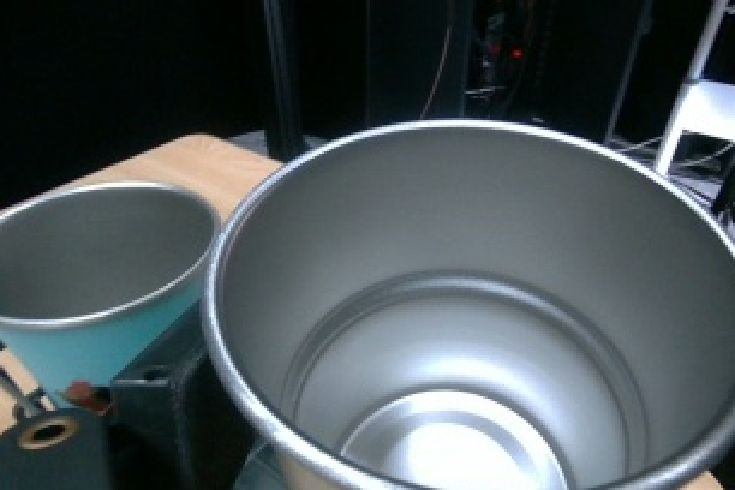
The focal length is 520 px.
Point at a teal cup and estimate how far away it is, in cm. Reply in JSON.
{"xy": [75, 275], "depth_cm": 21.6}
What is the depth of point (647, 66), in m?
1.797
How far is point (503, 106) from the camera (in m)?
1.876
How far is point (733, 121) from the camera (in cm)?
146.5
